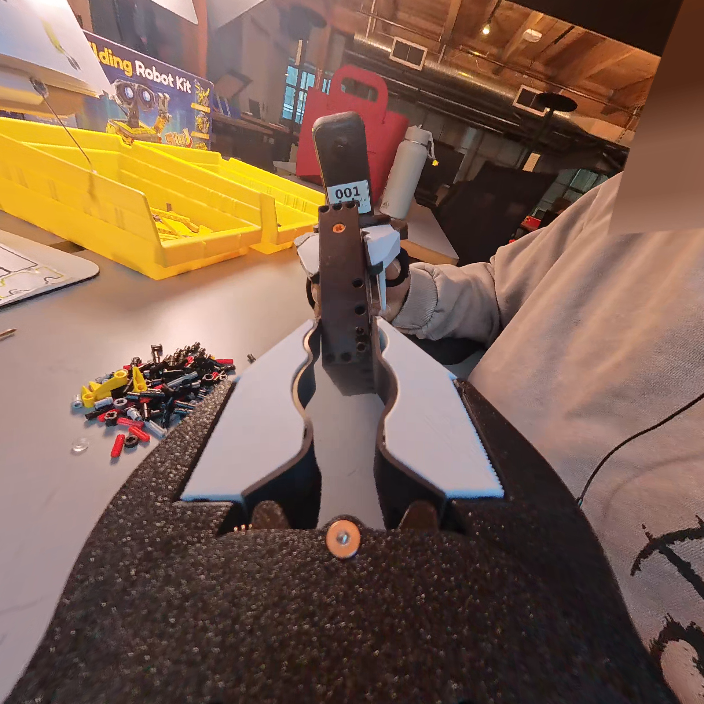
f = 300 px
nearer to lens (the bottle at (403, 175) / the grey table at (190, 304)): the grey table
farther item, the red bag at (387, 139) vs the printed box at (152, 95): the red bag
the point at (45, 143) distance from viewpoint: 421 millimeters
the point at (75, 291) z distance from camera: 308 millimeters
